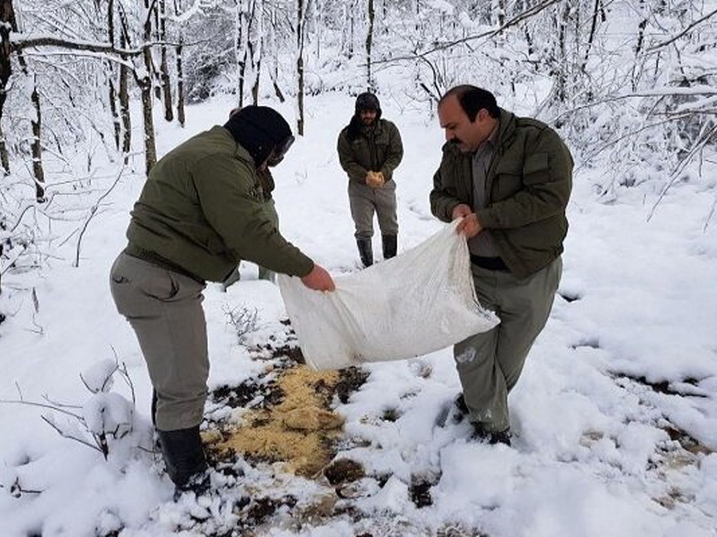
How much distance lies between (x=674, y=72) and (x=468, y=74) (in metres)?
11.2

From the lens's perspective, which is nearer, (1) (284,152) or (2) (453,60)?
(1) (284,152)

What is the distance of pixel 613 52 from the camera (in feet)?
10.8

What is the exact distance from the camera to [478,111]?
2222 millimetres

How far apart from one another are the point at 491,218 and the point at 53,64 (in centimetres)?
601

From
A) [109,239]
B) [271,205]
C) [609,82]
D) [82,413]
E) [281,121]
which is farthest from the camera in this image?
[109,239]

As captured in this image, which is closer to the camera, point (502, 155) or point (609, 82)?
point (502, 155)

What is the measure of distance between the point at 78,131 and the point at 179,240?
48.0ft

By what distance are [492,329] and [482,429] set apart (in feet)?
1.83

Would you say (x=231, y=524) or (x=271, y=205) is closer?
(x=231, y=524)

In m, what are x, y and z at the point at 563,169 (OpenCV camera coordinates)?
(0.87, -0.42, 2.19)

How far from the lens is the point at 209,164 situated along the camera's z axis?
6.57 feet

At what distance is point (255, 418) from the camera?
310cm

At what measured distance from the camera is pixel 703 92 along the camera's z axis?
2.25m

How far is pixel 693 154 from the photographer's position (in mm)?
2351

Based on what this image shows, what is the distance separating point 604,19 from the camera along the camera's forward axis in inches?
191

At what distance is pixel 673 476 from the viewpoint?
8.04 ft

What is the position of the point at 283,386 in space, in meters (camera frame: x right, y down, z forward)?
(-0.50, 0.79, 3.46)

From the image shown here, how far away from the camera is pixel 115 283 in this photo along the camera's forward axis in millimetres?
2159

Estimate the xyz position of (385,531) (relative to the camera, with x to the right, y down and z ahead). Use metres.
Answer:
(0.12, 1.14, 2.24)

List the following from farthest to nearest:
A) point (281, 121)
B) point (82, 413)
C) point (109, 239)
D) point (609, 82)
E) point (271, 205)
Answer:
1. point (109, 239)
2. point (271, 205)
3. point (609, 82)
4. point (82, 413)
5. point (281, 121)

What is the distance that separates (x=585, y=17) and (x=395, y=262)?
11.5 meters

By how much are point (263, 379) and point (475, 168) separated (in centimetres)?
204
